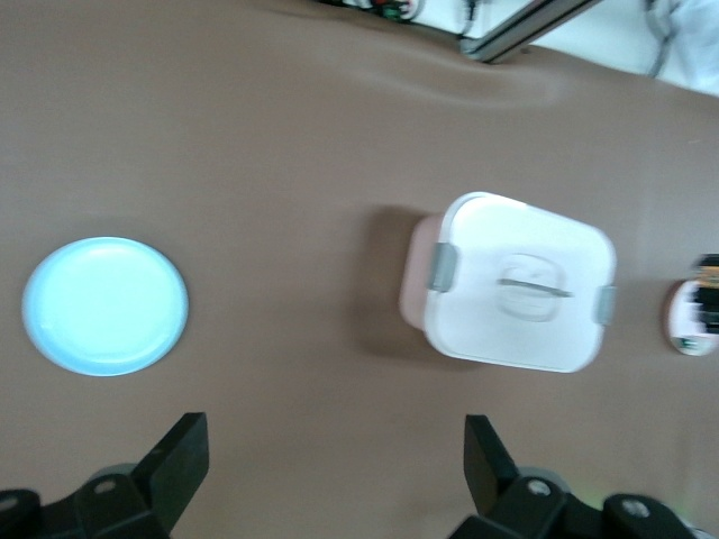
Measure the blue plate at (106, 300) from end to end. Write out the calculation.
Actual span ≈ 18.5 cm
Edge pixels: (105, 237), (105, 375)
Apparent span = 375 − 237 = 138 px
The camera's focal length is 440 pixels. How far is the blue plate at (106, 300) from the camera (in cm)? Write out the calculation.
Distance from the camera = focal length × actual span ÷ apparent span = 440 × 18.5 ÷ 138 = 59.0 cm
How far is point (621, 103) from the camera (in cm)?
91.3
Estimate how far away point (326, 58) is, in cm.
67.8
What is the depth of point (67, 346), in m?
0.57
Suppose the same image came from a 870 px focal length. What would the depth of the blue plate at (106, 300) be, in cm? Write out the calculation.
Distance from the camera = focal length × actual span ÷ apparent span = 870 × 18.5 ÷ 138 = 116.6 cm
